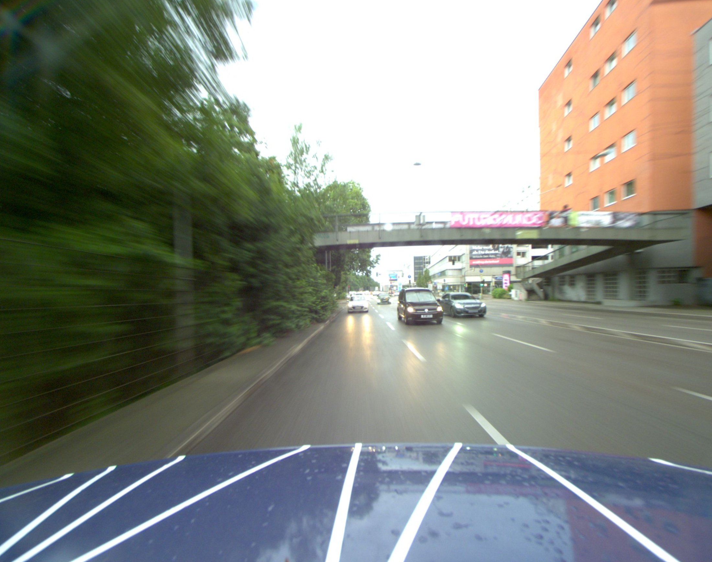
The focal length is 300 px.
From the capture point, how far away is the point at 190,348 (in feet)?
18.8

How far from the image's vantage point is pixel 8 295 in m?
3.32

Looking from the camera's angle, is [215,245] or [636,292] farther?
[636,292]

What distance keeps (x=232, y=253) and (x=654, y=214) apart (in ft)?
81.8

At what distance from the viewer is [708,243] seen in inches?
857

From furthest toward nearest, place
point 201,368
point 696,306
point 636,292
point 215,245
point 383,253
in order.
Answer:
point 383,253 > point 636,292 > point 696,306 > point 201,368 > point 215,245

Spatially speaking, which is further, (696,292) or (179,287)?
(696,292)

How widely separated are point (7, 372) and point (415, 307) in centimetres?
1341

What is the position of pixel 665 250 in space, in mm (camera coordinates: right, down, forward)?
(23350, -2240, 22179)

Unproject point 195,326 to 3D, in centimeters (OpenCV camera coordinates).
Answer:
(-297, 85, 544)

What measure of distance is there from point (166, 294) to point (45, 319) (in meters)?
1.58

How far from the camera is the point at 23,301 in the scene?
2860 millimetres

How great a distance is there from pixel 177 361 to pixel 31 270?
129 inches

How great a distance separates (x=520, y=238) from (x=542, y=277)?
25511 millimetres

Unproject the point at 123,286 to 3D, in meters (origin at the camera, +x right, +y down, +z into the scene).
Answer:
(-3.50, 0.09, 4.48)

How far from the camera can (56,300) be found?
3.14m

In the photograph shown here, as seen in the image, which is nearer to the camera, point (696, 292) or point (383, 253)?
point (696, 292)

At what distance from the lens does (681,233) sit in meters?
18.9

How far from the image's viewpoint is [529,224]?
18.1m

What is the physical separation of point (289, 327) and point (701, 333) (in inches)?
554

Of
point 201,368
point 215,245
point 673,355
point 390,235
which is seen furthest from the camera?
point 390,235

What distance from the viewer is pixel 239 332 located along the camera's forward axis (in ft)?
23.3

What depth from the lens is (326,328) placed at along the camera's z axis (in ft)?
47.9
